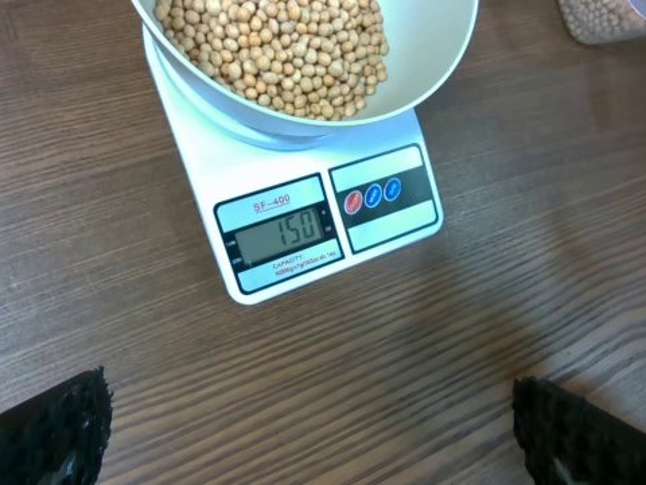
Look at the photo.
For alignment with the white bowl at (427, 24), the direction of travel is right.
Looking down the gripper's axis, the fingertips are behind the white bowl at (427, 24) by 19.0 cm.
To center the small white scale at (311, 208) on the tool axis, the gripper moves 0.7 cm left and 2.5 cm down.
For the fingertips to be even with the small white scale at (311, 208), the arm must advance 17.5 cm.
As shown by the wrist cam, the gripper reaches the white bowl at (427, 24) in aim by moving up.
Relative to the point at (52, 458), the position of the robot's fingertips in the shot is higher.
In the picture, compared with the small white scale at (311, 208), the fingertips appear lower.
